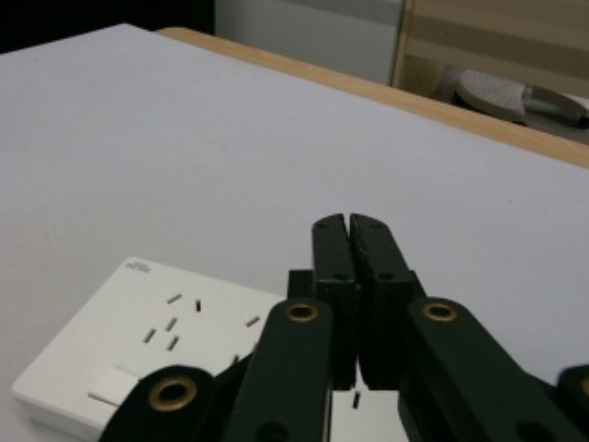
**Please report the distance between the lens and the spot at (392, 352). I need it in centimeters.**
I'd estimate 7.7 cm.

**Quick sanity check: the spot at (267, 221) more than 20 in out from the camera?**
Nope.

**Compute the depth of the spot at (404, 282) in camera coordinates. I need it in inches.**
Roughly 2.9 in.

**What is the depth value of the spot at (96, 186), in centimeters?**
Estimated at 32.2 cm.

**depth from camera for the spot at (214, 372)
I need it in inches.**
I'd say 7.0 in.

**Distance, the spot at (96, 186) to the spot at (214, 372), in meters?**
Around 0.209 m, point to point.

